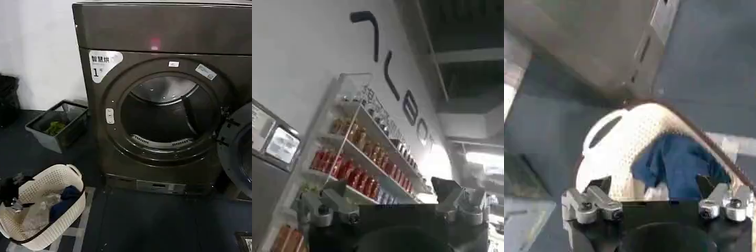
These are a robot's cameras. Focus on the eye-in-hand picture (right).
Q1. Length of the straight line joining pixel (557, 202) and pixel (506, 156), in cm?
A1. 20

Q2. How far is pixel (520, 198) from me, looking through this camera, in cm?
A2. 53

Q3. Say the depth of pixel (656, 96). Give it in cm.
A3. 61

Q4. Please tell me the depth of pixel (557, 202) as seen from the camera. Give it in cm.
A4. 66

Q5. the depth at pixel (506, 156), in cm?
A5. 68

